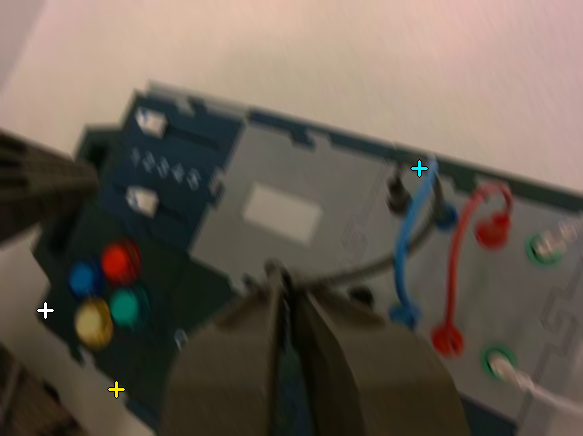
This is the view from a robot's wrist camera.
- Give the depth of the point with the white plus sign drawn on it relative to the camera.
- About 11.4 in.
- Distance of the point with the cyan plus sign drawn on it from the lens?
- About 8.5 in.
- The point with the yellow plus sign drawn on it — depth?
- About 10.0 in.
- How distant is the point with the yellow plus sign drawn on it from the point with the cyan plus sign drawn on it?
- About 9.5 in.
